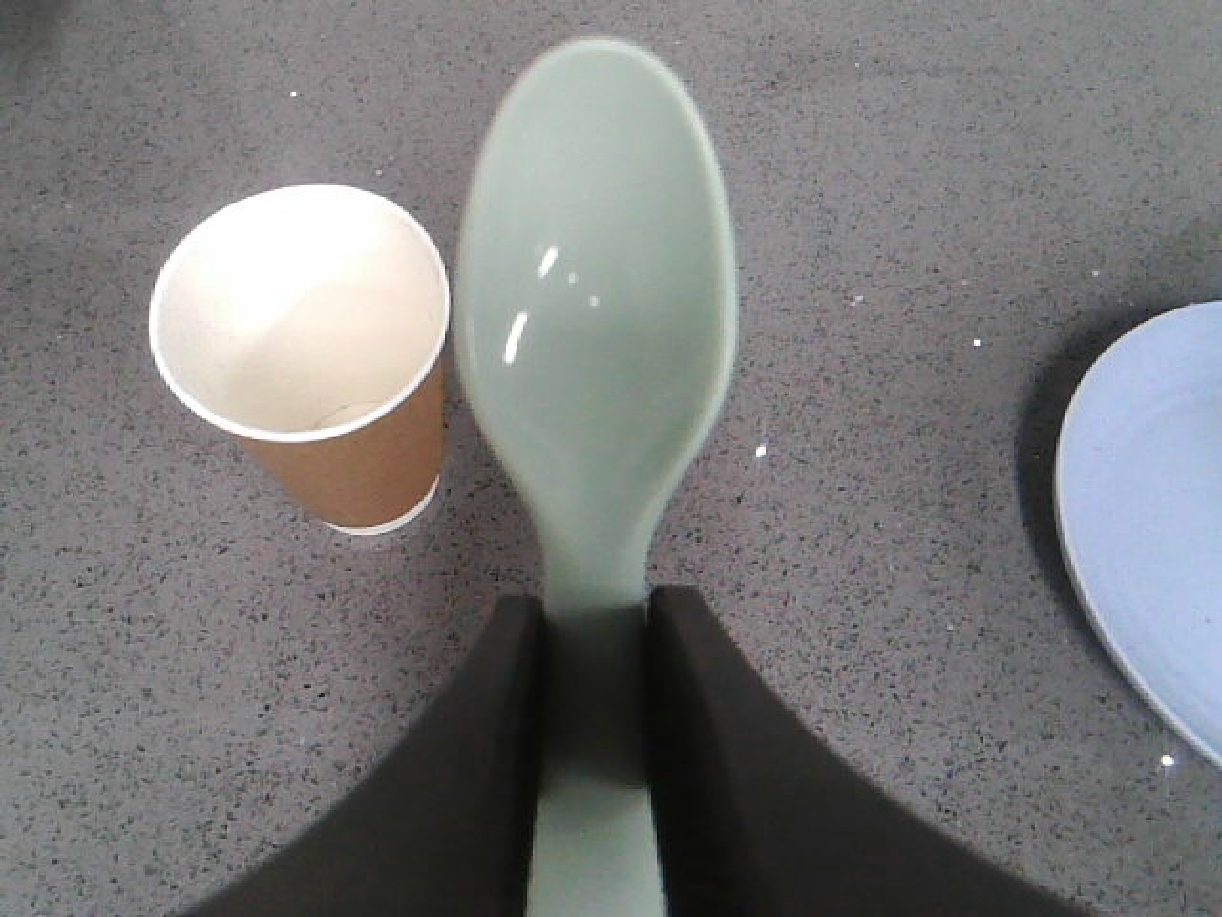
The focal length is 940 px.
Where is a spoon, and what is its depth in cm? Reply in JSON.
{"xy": [596, 344], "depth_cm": 14.2}
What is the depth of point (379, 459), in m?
0.30
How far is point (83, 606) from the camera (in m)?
0.36
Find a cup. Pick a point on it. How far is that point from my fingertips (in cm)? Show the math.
Where the fingertips would meet: pixel (595, 655), depth ≈ 12.0 cm
Cup: pixel (308, 352), depth ≈ 34.8 cm
Ahead = object depth - fingertip depth = 34.8 - 12.0 = 22.8 cm
Right of the fingertips ≈ -10.5 cm
Down from the fingertips ≈ -5.4 cm
Distance = √(ahead² + right² + down²) = √(22.8² + (-10.5)² + (-5.4)²) = 25.7 cm
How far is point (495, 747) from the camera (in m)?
0.08
